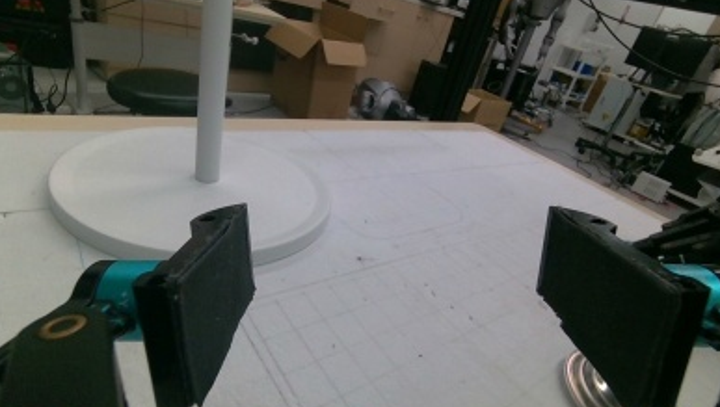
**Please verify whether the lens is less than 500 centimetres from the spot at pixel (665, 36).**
yep

